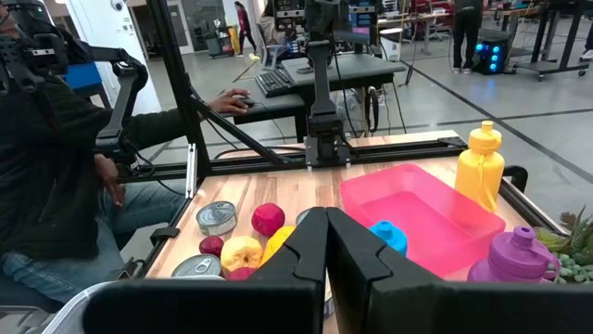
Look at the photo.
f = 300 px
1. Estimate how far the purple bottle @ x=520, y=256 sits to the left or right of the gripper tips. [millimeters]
Right by 199 mm
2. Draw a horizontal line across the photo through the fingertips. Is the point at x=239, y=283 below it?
Yes
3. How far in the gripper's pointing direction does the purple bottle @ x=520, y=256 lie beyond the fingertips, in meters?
Approx. 0.140 m
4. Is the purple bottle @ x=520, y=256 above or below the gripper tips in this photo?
Below
